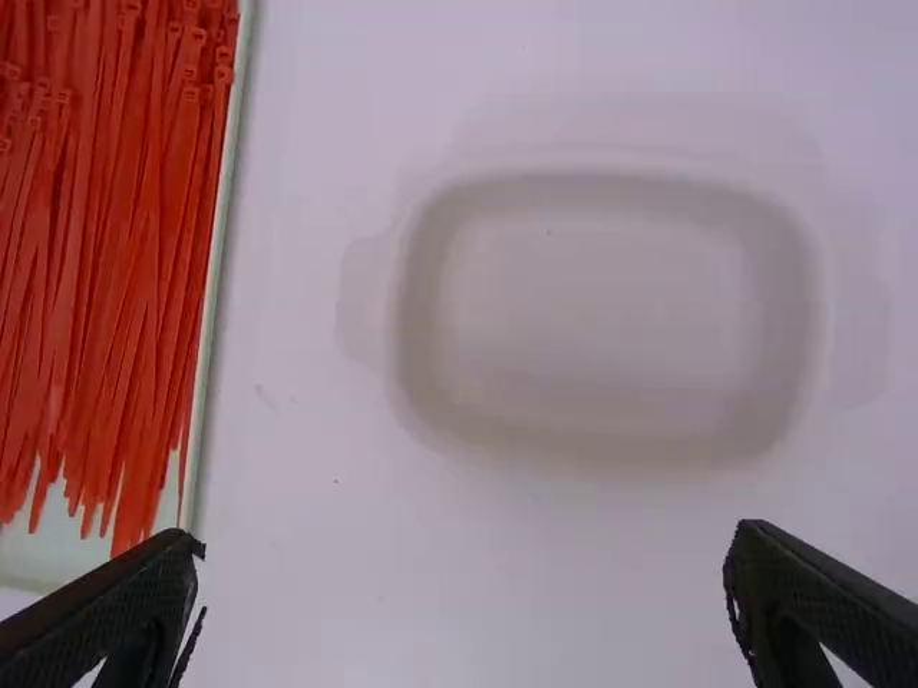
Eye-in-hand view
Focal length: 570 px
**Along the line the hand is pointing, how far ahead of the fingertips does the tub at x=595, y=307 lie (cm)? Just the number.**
19.6

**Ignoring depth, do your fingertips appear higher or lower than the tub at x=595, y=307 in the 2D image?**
lower

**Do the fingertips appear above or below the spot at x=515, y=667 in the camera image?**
above

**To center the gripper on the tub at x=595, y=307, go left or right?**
right

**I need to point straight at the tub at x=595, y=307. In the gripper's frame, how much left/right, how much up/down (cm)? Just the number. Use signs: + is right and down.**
(6.7, 3.2)

